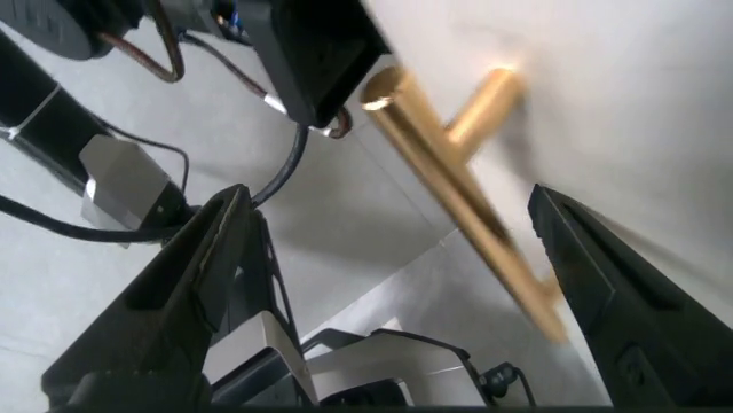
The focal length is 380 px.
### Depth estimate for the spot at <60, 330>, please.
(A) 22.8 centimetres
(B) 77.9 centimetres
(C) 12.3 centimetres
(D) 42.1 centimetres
(B)

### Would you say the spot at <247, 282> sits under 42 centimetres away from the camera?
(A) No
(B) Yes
(A)

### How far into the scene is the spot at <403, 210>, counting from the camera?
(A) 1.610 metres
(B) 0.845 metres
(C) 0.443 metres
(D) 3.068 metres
(B)

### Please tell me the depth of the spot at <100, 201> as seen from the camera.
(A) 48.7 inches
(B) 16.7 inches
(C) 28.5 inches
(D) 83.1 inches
(B)

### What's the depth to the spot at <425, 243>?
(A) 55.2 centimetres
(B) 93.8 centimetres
(B)

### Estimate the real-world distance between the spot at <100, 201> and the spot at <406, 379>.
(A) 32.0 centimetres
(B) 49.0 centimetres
(B)

